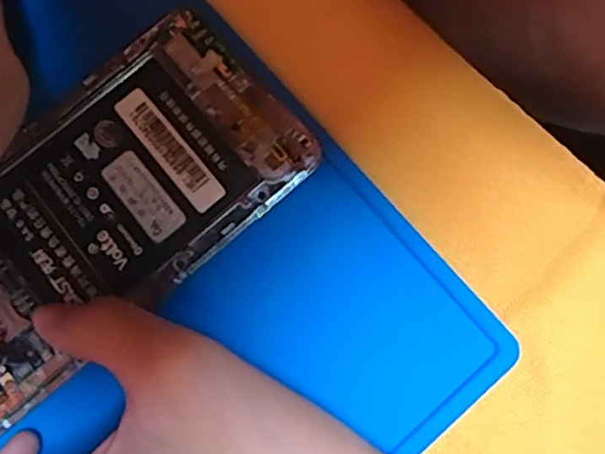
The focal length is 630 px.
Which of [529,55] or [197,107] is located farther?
[529,55]

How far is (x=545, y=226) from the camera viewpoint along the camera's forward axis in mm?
192

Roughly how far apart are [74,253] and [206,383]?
67 mm

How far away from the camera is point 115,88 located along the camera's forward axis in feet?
0.653

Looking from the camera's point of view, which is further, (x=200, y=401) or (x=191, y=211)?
(x=191, y=211)

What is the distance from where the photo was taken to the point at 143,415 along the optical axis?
0.152 meters

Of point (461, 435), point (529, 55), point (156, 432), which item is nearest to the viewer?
point (156, 432)

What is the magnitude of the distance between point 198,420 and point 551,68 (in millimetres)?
219

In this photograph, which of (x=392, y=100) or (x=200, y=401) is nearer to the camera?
(x=200, y=401)

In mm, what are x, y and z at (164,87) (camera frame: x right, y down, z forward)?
(-44, -45, 198)

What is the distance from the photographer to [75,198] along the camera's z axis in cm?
19.6

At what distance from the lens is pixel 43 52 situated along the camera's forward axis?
203mm

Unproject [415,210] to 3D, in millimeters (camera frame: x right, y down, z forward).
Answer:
(35, -6, 196)

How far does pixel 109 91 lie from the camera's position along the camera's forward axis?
19.9 cm

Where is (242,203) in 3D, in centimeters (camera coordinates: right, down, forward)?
(-1.9, -0.8, 19.3)

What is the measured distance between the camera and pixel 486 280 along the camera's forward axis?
191 mm

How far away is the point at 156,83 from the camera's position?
0.199 m

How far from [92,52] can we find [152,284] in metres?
0.079

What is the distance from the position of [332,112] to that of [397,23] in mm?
39

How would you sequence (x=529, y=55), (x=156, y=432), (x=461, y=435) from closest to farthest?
(x=156, y=432) < (x=461, y=435) < (x=529, y=55)

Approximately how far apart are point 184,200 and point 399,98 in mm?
76

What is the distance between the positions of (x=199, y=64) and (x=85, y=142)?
0.044 metres

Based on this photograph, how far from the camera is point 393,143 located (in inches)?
7.84
